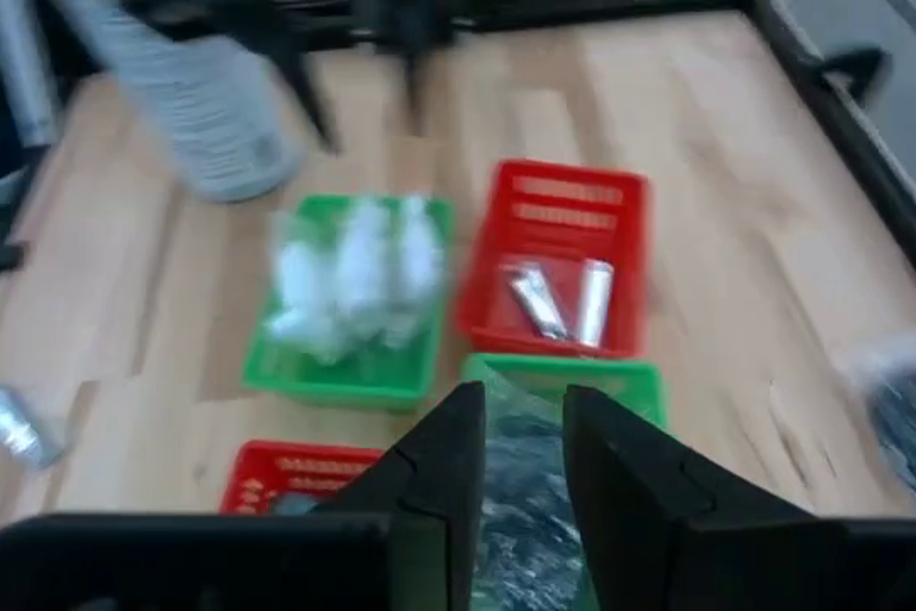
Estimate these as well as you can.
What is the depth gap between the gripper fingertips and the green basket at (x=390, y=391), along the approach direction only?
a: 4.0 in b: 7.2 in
b

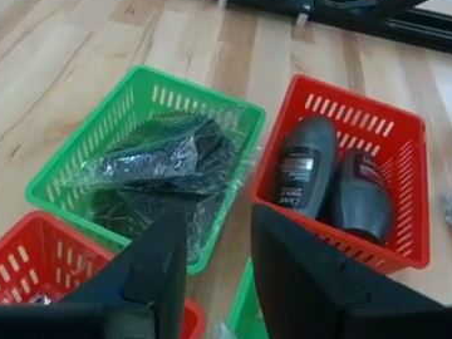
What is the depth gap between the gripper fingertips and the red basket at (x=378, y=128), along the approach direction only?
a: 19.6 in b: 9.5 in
b

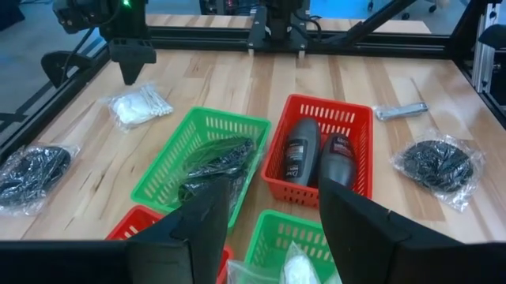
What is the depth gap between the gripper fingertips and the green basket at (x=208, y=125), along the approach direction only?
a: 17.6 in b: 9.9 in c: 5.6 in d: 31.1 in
b

